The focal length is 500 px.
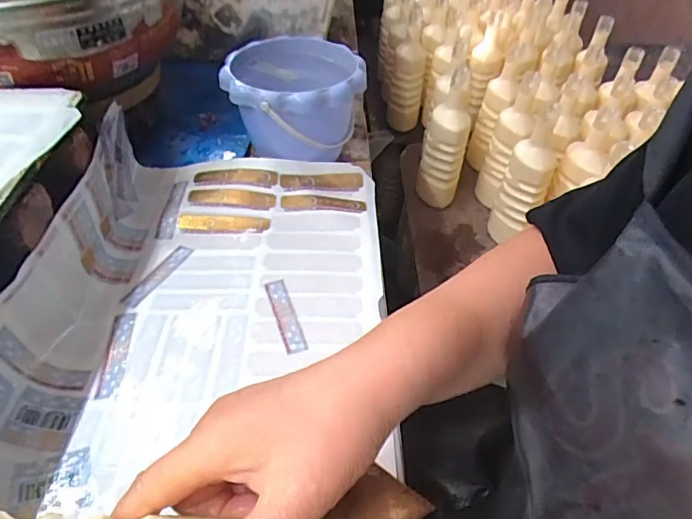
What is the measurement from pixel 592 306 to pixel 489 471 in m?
0.192

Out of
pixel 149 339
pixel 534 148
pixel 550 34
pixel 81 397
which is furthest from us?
pixel 550 34

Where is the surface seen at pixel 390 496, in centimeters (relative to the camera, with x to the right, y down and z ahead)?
(2.1, 11.0, 23.4)

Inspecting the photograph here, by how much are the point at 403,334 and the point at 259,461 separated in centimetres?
9.2

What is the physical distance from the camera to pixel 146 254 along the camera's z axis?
0.486 meters

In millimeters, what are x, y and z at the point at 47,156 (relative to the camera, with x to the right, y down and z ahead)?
(-228, -79, 386)

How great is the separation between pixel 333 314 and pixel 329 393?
21.7cm

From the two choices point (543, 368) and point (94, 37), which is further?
point (94, 37)

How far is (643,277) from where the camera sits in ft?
0.668

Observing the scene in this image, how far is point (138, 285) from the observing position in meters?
0.459

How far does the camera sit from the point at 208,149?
0.607m

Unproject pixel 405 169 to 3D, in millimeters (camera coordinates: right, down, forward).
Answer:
(134, -202, 1136)

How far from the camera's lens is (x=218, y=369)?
1.299 ft

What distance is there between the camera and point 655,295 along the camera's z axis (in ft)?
0.647

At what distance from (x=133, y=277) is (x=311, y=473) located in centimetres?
32.7

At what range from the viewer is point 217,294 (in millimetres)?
451

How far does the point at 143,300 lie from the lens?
442mm

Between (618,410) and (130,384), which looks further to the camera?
(130,384)

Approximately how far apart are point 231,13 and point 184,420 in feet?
1.880

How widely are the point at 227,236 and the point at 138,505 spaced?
31.5cm

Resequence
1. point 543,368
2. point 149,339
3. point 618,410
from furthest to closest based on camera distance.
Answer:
1. point 149,339
2. point 543,368
3. point 618,410

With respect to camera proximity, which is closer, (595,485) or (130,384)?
(595,485)

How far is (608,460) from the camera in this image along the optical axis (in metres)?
0.189
